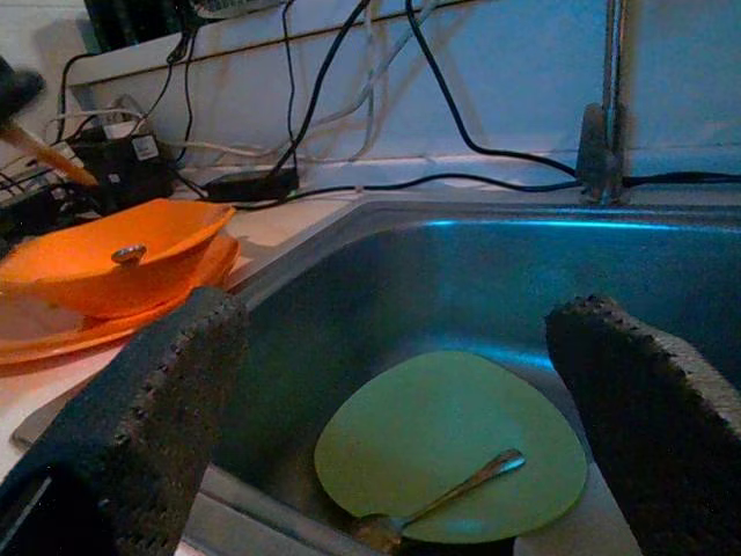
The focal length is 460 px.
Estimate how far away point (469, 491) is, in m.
0.367
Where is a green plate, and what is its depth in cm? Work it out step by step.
Location: (431, 419)
Endpoints: (342, 406), (575, 499)
Apparent size = √((575 − 342)² + (499 − 406)²) = 251 px
Physical size ≈ 22.8 cm
Depth = focal length × physical size ÷ apparent size = 460 × 22.8 ÷ 251 = 41.8 cm
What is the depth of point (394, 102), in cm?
55.7
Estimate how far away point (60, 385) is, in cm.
30.9
